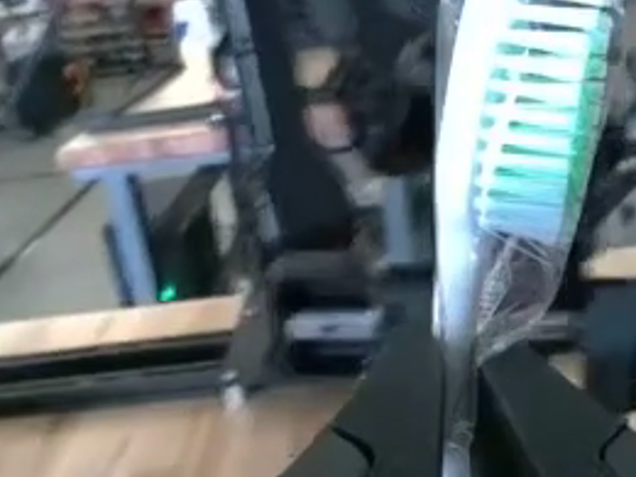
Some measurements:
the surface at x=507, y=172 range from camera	101 millimeters
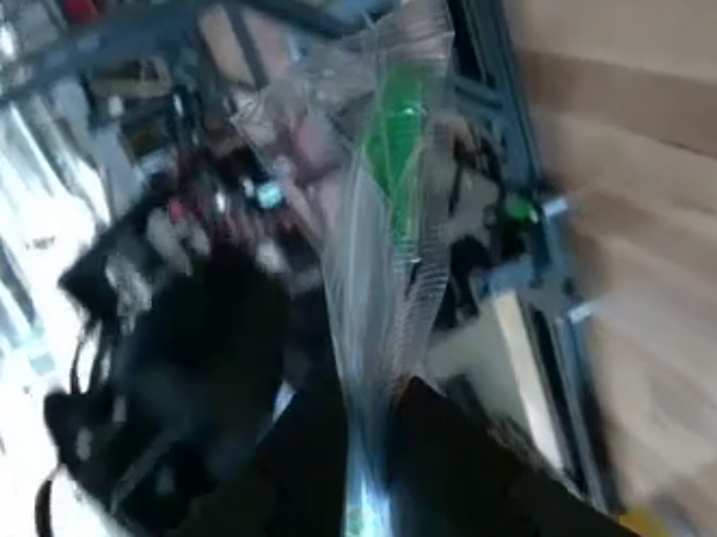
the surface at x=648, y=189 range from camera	469 millimeters
